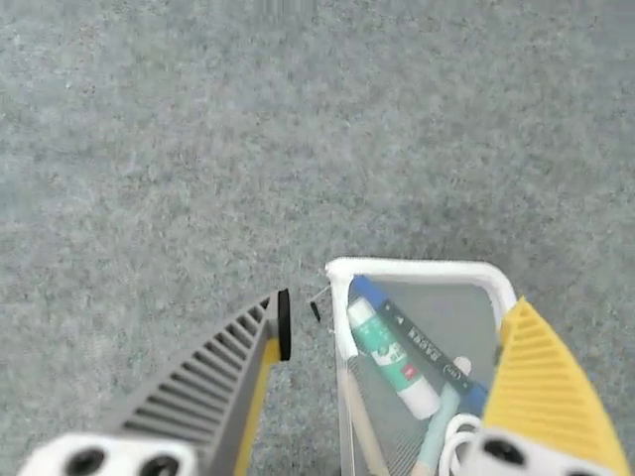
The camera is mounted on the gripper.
The difference in camera distance, pixel column 574, row 16 minus pixel column 153, row 328, is ten centimetres.
Pixel column 142, row 63 sits twenty-nine centimetres from the camera.
The picture puts pixel column 331, row 120 at a depth of thirty centimetres.
The scene depth at pixel column 356, row 220 is twenty-nine centimetres.
Pixel column 601, row 153 lies at roughly thirty-three centimetres from the camera.
